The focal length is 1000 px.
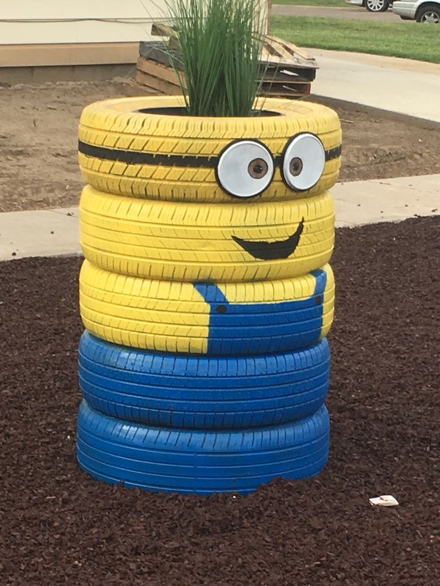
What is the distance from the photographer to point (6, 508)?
3293 millimetres

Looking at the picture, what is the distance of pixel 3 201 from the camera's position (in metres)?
8.05

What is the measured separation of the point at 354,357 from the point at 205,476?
1.78 metres

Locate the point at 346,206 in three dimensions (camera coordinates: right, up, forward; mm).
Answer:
(1037, 711, 8195)

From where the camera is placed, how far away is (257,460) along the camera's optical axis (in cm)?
332

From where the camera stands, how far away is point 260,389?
10.6 feet

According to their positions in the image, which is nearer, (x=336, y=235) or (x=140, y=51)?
(x=336, y=235)

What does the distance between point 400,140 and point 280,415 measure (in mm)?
8570

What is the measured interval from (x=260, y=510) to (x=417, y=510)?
0.53m

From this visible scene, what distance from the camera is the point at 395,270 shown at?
6.46 metres

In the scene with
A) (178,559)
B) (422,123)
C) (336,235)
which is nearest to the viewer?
(178,559)

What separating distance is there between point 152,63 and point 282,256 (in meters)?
9.16

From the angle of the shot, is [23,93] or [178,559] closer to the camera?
[178,559]

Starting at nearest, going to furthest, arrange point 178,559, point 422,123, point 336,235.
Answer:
point 178,559, point 336,235, point 422,123

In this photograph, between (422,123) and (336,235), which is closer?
(336,235)

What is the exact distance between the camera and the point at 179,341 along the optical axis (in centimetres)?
317

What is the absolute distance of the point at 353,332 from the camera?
208 inches

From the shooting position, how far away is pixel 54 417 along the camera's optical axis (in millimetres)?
4055

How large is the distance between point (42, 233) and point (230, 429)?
13.2 feet

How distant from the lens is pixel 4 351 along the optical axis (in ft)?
15.8

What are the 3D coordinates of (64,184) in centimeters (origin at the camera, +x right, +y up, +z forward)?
(-135, 94, 868)

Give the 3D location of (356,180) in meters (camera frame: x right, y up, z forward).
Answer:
(1.30, 1.07, 9.48)

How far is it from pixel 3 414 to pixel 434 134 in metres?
8.75
